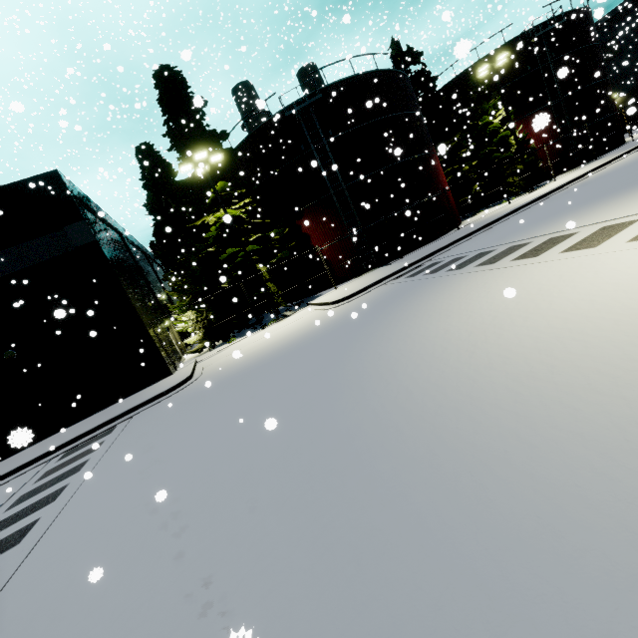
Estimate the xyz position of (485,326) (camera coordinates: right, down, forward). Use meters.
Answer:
(3.07, 0.14, 5.86)

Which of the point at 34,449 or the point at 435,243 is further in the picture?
the point at 435,243

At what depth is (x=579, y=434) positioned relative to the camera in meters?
2.87

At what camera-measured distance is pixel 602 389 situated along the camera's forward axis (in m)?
3.23

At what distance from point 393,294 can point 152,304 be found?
17.5 metres

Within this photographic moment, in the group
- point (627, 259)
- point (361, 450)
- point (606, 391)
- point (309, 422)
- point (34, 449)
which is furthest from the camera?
point (34, 449)

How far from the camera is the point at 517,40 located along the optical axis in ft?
89.2

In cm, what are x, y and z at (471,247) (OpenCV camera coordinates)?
(691, -324, 1449)

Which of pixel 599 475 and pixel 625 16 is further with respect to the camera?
pixel 625 16

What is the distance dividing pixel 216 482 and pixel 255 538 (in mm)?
1713

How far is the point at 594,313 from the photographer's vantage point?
465 cm

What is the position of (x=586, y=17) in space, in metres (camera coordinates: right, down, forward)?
(23.35, -26.31, 27.83)

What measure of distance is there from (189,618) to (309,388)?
4296 mm

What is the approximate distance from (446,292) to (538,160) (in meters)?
26.5

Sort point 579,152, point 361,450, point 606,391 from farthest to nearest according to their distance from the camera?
1. point 579,152
2. point 361,450
3. point 606,391

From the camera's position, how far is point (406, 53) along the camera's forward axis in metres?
27.6

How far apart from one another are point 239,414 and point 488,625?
6074 mm

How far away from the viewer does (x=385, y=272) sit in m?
17.4

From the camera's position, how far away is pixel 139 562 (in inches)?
153

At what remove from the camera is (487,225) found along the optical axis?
17.9m

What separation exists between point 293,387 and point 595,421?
5478 mm

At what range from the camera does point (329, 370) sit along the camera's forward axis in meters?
7.39

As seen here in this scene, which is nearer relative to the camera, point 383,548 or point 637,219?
point 383,548
